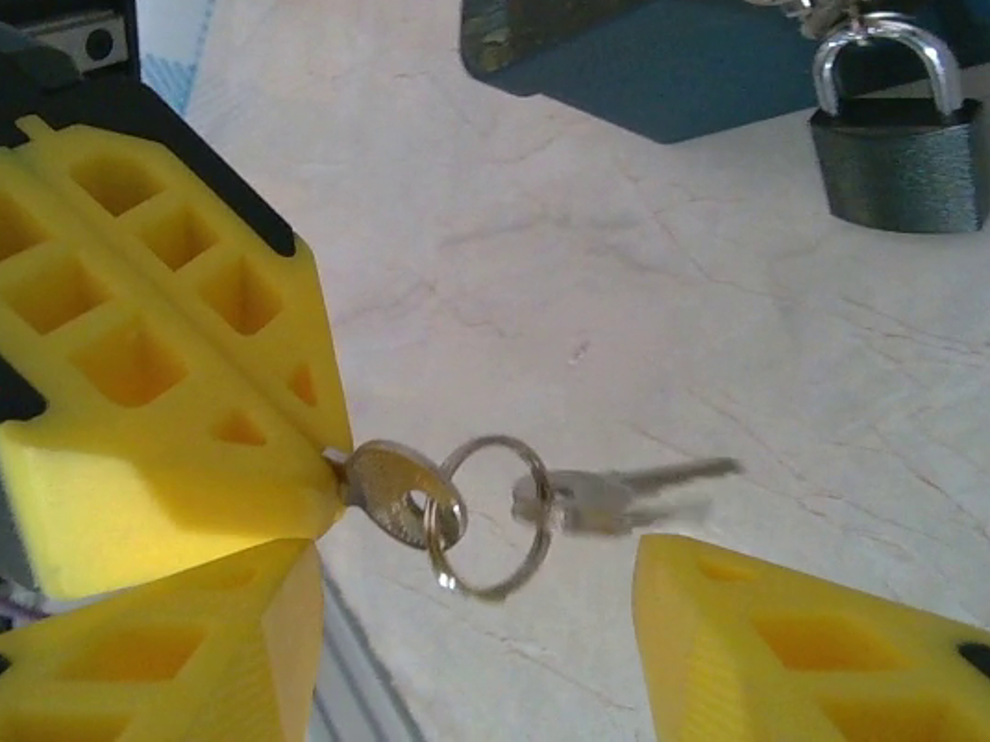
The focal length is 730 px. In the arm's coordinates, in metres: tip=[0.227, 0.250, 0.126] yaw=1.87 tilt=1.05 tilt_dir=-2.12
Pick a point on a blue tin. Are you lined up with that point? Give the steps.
Blue tin: pixel (657, 2)
Where the gripper would land if it went straight down: (857, 532)
Offset right in the image ≈ 0.008 m, after correcting for the viewing angle (in raw pixels, the point is left of the landing spot)
Offset up in the image ≈ 0.099 m
Image right, in the arm's axes = (cos(yaw), sin(yaw)) = (cos(1.87), sin(1.87)) = (-0.295, 0.956)
Image up, in the arm's axes = (-sin(yaw), cos(yaw)) = (-0.956, -0.295)
Move = offset right × image right + offset up × image up = 0.008 × (-0.295, 0.956) + 0.099 × (-0.956, -0.295) = (-0.097, -0.022) m
New position = tip + move = (0.227, 0.250) + (-0.097, -0.022) = (0.130, 0.228) m
Length of the move = √((-0.097)² + (-0.022)²) = 0.099 m
Lined up (within 0.02 m)? 0.099 ≥ 0.02, so no
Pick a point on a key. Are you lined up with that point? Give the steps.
Key: pixel (383, 489)
Where the gripper would land if it went straight down: (857, 532)
Offset right in the image ≈ -0.004 m
Offset up in the image ≈ 0.011 m
Image right, in the arm's axes = (cos(yaw), sin(yaw)) = (cos(1.87), sin(1.87)) = (-0.295, 0.956)
Image up, in the arm's axes = (-sin(yaw), cos(yaw)) = (-0.956, -0.295)
Move = offset right × image right + offset up × image up = -0.004 × (-0.295, 0.956) + 0.011 × (-0.956, -0.295) = (-0.009, -0.007) m
New position = tip + move = (0.227, 0.250) + (-0.009, -0.007) = (0.218, 0.243) m
Length of the move = √((-0.009)² + (-0.007)²) = 0.011 m
Lined up (within 0.02 m)? 0.011 < 0.02, so yes
